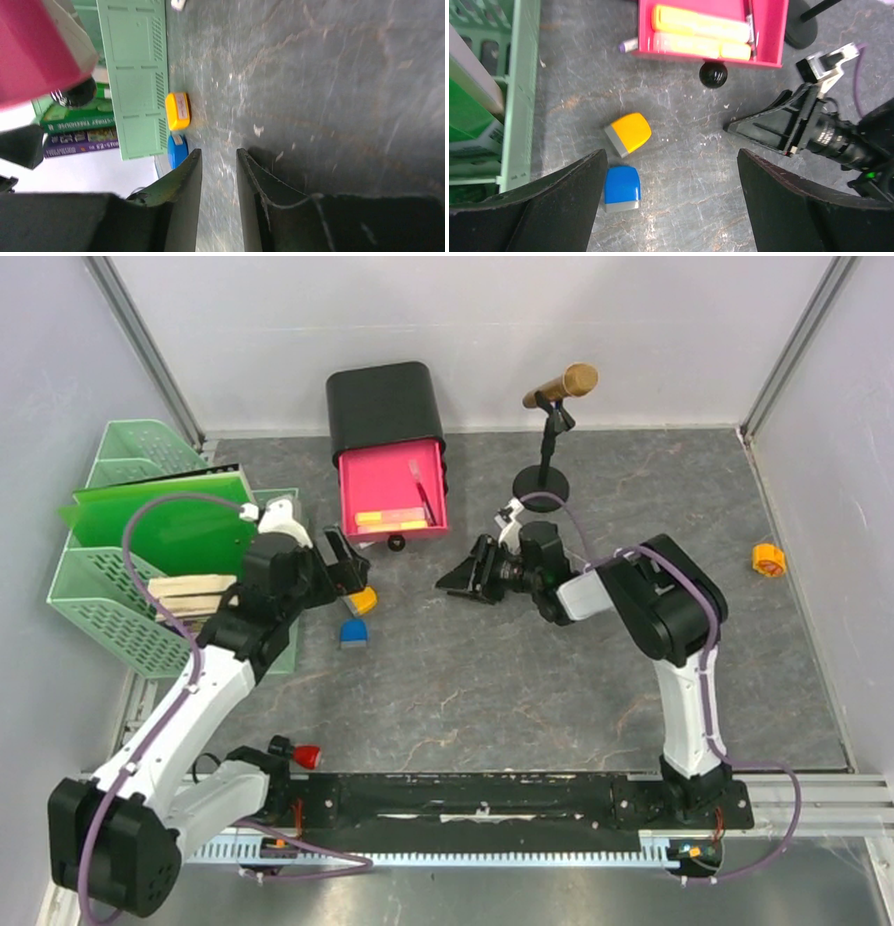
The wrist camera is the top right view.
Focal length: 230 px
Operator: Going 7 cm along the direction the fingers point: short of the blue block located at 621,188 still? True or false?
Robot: false
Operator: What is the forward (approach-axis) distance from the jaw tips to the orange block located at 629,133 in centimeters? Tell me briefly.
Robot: Something like 9.4 cm.
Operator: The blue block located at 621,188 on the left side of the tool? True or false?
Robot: true
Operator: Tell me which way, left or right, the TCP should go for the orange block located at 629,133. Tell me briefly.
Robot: From what I can see, left.
